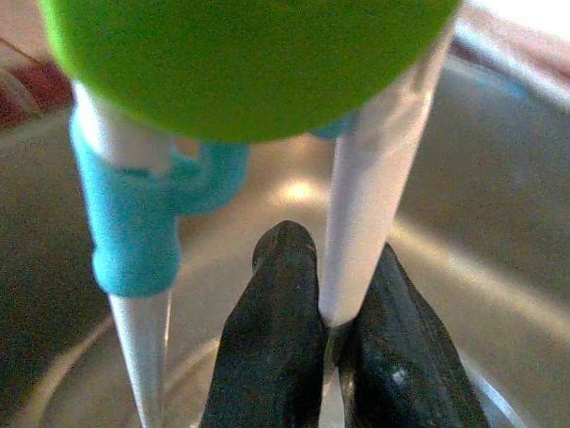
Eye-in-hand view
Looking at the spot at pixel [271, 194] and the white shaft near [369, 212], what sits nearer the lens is the white shaft near [369, 212].
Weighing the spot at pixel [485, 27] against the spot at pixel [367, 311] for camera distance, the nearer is the spot at pixel [367, 311].
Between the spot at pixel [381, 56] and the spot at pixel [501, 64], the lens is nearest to the spot at pixel [381, 56].
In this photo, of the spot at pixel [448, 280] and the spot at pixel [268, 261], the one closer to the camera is the spot at pixel [268, 261].
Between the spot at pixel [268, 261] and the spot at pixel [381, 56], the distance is 43 millimeters.
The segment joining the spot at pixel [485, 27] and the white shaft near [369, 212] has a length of 245 millimeters.
